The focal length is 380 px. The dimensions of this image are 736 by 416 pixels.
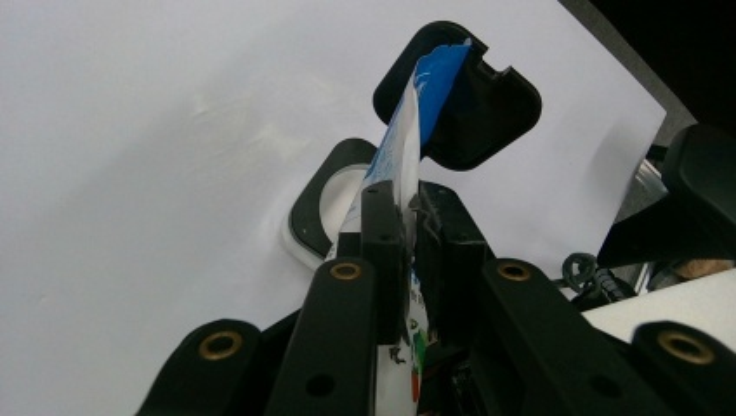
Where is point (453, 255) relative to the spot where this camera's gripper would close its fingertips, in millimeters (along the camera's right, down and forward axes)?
(8, 8, -33)

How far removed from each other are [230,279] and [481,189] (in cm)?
22.8

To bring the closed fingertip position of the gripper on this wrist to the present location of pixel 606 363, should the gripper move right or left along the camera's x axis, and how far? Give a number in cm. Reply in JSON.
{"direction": "right", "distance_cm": 2.2}

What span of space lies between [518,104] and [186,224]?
0.225m

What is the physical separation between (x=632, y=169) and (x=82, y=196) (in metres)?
0.510

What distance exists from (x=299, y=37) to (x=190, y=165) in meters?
0.142

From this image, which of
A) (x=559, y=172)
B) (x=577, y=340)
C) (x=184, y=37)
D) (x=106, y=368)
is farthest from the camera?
(x=559, y=172)

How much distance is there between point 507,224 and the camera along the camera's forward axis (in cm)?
34.9

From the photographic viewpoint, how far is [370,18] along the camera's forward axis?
343mm

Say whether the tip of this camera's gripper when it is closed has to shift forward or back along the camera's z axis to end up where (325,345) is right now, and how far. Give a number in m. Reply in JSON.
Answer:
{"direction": "back", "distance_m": 0.057}

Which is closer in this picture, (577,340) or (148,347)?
(577,340)

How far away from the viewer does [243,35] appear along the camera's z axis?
30.2 cm

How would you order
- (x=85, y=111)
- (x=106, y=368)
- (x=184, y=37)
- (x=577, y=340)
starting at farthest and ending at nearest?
1. (x=184, y=37)
2. (x=85, y=111)
3. (x=106, y=368)
4. (x=577, y=340)

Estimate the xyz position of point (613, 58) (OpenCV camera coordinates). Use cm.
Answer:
(28.5, -17.5, 43.4)

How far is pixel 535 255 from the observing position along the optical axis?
353mm

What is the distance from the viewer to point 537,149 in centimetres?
37.5

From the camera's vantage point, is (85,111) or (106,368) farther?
(85,111)

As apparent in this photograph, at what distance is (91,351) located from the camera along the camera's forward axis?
0.768 ft

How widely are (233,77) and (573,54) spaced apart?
1.183 feet

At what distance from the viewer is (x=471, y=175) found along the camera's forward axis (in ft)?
1.135

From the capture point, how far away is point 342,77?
0.323m

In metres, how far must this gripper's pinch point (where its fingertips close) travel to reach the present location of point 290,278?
0.188

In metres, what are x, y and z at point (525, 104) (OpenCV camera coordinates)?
(0.074, -0.049, 0.178)

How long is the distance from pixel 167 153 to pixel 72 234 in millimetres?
79

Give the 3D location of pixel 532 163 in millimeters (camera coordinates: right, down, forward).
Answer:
(161, -44, 370)

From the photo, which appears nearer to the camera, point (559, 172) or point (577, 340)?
point (577, 340)

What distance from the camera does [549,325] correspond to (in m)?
0.057
